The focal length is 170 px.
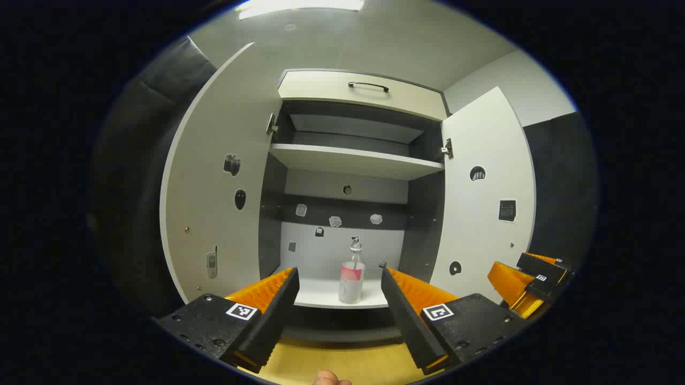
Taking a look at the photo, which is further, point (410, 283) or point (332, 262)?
point (332, 262)

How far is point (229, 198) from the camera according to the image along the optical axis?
224mm

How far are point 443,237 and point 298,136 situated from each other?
24.74 inches

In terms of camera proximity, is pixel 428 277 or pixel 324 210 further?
pixel 324 210

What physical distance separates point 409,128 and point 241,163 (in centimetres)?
49.3

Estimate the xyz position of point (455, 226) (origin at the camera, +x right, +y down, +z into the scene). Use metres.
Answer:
(0.258, 0.083, 0.325)

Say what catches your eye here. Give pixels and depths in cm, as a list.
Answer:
- pink label (352,276): 36.0 cm

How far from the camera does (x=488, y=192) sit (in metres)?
0.236

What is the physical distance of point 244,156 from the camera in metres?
0.259

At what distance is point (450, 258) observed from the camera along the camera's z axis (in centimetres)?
31.0

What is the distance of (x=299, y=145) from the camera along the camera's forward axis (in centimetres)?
39.2

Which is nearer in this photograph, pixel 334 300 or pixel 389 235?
pixel 334 300

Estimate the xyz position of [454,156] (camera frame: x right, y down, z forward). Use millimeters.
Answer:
(279, -110, 353)

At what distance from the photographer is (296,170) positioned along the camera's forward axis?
61.1 centimetres

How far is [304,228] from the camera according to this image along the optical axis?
59.5 centimetres

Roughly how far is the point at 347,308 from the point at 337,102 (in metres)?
0.611

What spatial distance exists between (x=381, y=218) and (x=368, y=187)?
138 mm

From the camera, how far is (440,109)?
390mm
